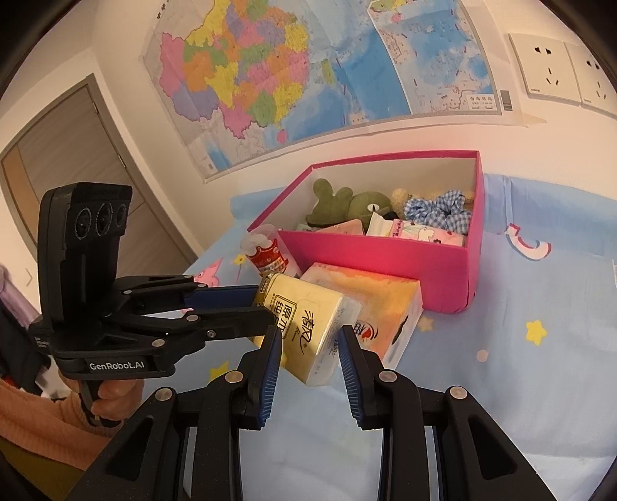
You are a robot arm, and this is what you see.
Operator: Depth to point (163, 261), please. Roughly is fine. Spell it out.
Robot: one thousand three hundred forty-seven millimetres
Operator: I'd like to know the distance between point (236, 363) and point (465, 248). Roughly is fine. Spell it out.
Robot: two hundred seventy-one millimetres
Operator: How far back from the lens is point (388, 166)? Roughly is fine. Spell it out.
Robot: three hundred four millimetres
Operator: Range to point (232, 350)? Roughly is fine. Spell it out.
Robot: two hundred eighty-nine millimetres
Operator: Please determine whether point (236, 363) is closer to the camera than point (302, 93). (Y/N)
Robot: Y
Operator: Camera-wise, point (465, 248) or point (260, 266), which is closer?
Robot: point (465, 248)
